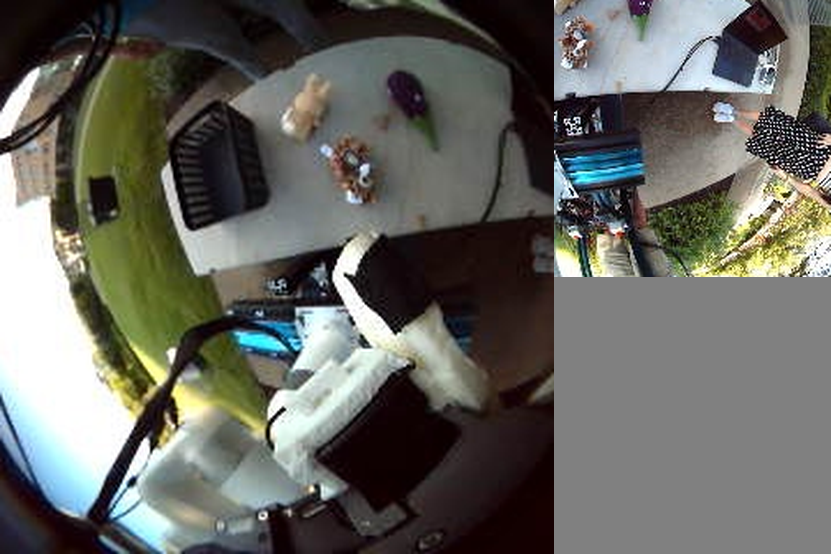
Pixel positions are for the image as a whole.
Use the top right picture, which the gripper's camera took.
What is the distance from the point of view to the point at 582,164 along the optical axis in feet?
0.838

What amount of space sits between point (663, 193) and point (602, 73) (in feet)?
4.939

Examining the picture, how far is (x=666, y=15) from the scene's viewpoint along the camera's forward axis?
325 mm

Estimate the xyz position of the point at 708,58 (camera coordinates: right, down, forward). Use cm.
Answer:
(7.7, -37.8, 51.0)

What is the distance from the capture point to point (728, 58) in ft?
1.794

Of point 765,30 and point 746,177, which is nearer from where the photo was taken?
point 765,30

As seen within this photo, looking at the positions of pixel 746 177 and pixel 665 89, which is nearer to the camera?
pixel 665 89

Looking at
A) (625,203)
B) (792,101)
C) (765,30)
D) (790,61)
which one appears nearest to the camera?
(765,30)

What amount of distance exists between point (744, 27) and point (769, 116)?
682 millimetres

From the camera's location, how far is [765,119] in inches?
35.05

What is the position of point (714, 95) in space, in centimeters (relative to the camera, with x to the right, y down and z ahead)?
(23.6, -45.1, 123.3)

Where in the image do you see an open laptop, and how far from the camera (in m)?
(746, 48), 0.572 m

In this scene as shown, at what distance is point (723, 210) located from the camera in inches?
70.43

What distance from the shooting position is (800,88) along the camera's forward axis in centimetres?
255.3

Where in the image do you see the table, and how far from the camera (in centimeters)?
(688, 19), 36.7 centimeters

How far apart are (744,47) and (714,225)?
2.028m

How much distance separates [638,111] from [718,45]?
0.750 meters

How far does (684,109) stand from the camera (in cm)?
113.3

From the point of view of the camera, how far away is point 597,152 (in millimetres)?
264
